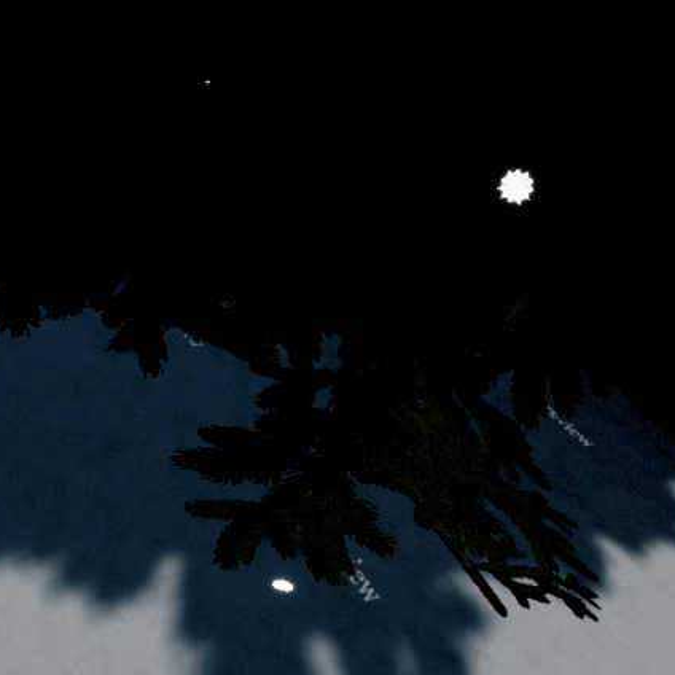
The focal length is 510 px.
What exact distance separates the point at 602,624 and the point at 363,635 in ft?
5.32

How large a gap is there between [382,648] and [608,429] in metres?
3.08

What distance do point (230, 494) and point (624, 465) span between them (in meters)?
3.40

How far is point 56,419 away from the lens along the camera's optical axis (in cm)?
371

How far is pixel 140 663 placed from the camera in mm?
2656

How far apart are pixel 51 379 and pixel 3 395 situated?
31 cm

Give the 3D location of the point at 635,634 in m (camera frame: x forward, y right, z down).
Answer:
(3.21, 1.96, 1.95)

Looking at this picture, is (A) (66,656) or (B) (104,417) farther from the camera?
(B) (104,417)

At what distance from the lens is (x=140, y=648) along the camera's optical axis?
2.71 meters

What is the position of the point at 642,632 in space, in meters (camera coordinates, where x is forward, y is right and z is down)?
(3.22, 2.01, 1.95)

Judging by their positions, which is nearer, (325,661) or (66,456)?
(325,661)

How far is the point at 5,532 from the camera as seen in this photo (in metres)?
3.05

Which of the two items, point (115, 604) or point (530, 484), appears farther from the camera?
point (530, 484)

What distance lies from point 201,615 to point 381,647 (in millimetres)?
1041

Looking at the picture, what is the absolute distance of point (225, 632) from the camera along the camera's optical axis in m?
2.82

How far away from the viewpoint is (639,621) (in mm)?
3280

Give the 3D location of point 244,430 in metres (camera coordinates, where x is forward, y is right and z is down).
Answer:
(2.09, -0.37, 0.39)

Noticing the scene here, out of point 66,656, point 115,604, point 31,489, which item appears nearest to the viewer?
point 66,656

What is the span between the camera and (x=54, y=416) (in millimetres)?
3728

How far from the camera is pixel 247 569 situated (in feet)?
10.3

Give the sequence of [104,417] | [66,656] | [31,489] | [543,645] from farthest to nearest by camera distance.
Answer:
[104,417], [31,489], [543,645], [66,656]

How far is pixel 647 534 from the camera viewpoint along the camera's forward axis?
3835 mm

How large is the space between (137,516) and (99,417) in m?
0.88
